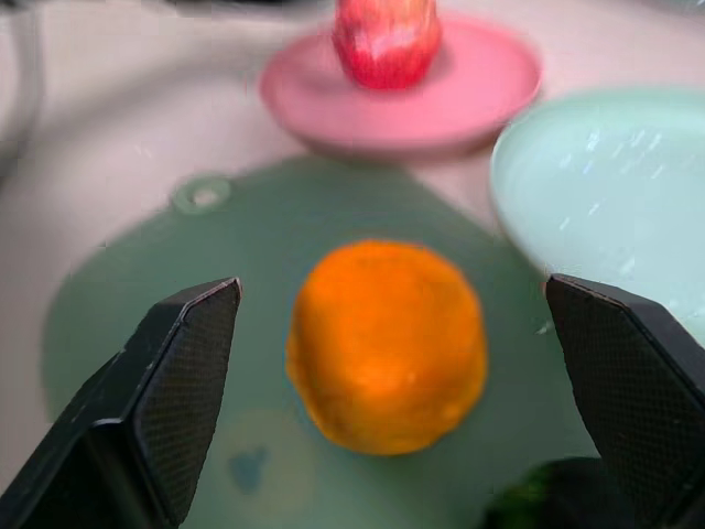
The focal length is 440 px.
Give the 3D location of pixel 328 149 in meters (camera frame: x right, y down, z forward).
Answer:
(-0.011, -0.073, 0.275)

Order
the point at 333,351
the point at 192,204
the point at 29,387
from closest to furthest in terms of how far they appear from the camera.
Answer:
the point at 333,351 < the point at 29,387 < the point at 192,204

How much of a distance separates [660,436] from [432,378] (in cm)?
5.9

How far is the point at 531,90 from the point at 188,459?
28.9 centimetres

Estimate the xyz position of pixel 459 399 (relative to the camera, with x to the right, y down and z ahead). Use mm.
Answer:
(33, 39, 125)

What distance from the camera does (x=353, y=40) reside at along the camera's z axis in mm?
278

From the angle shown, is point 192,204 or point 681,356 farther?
point 192,204

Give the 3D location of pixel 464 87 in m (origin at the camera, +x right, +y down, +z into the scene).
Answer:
(0.082, -0.123, 0.301)

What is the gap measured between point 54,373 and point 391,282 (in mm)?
161

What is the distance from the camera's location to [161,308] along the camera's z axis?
76 mm

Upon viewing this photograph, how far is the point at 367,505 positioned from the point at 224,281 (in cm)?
9.1

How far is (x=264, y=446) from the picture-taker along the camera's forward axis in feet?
0.50

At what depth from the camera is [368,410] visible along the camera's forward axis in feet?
0.38

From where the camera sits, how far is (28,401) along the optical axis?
0.602 feet

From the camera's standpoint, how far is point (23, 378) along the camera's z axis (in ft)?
0.63

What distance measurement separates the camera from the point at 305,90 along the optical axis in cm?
32.4

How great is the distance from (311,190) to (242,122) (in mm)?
97

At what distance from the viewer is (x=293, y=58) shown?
13.68 inches

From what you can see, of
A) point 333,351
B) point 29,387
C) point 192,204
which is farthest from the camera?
point 192,204

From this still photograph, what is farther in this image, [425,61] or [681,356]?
[425,61]

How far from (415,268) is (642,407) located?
7.4cm

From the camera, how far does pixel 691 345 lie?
65 millimetres

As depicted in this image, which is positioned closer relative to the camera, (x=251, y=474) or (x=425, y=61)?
(x=251, y=474)
